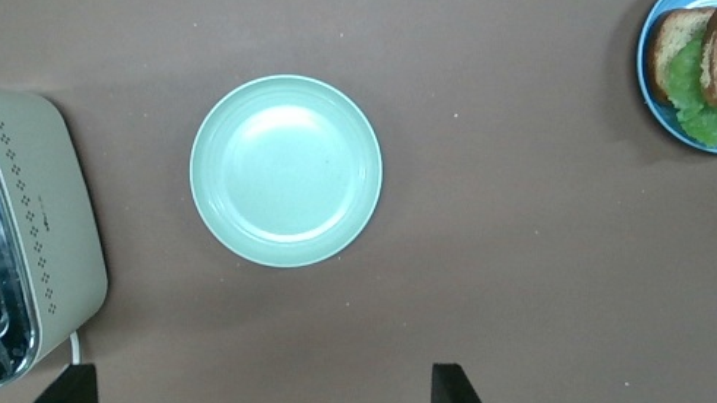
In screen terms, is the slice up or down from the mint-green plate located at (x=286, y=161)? up
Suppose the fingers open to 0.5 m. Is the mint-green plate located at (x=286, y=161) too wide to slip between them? no
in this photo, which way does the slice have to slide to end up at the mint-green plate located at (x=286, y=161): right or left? left
